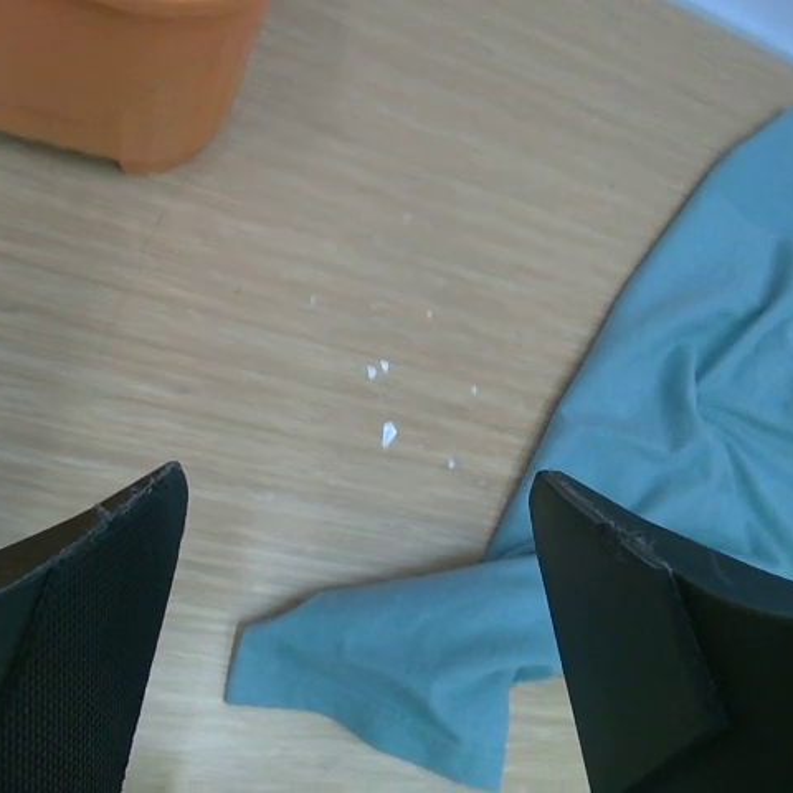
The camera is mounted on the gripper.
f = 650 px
Question: left or right of the jaws: the blue shirt seen at (707, 430)
Answer: right

Question: Report the depth value at the blue shirt seen at (707, 430). Report lengths in centimeters. Round it.
Answer: 45

